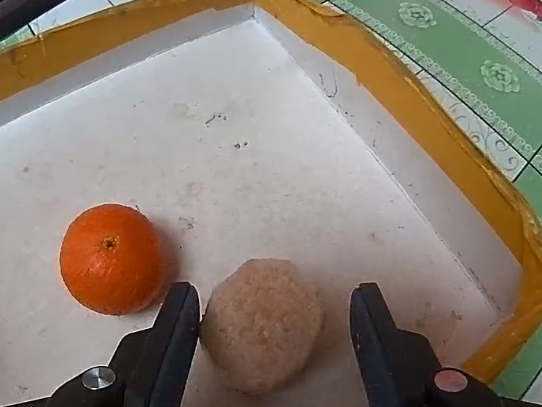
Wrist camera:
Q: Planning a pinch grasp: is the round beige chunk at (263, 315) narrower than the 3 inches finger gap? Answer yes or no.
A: yes
